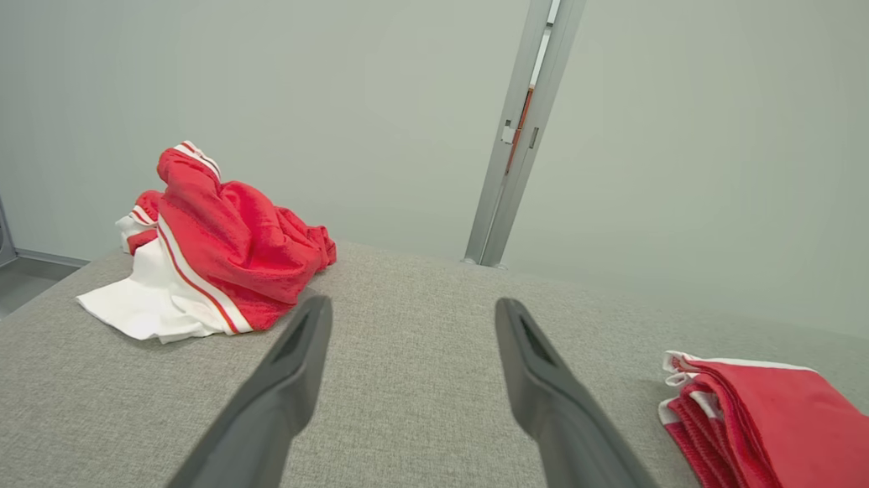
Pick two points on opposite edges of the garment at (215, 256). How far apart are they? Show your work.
True span ~ 14.4 cm
Endpoints: (162, 342), (257, 191)
Span in pixels = sqrt((257 - 162)**2 + (342 - 191)**2) = 178 px
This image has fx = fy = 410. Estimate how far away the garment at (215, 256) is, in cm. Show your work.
Depth = focal length * true span / span in pixels = 410 * 14.4 / 178 = 33.2 cm
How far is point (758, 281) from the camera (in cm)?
79.4
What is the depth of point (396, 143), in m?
0.719
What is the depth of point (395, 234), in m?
0.800
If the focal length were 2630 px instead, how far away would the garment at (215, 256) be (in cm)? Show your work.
Depth = focal length * true span / span in pixels = 2630 * 14.4 / 178 = 212.8 cm
